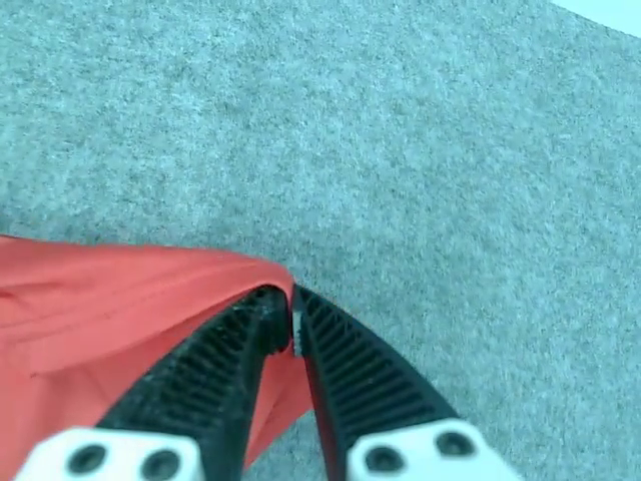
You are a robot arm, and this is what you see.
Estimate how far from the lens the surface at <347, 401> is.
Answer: around 9.2 cm
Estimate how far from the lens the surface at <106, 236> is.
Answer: around 19.1 cm
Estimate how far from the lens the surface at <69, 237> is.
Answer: around 18.8 cm
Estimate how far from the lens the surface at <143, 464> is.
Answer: around 7.2 cm
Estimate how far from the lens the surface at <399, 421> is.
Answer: around 8.5 cm
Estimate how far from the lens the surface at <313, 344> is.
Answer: around 11.0 cm
